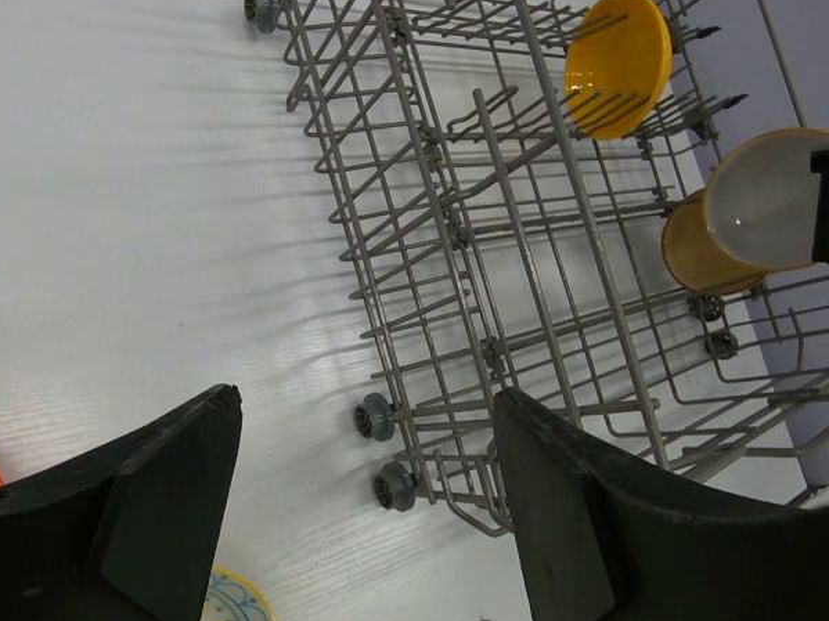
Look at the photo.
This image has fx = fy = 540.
### Where does the small grey wheel at pixel <393, 484> sit laterally compared with the fingertips?
Right by 0.9 cm

### In a straight line, how far is the white bowl at pixel <763, 194> from the fingertips?
A: 8.7 cm
B: 41.8 cm
C: 19.0 cm
B

### How far laterally do the gripper fingers have to travel to be aligned with the dish rack at pixel <522, 316>?
A: left by 12.9 cm
B: right by 12.9 cm
B

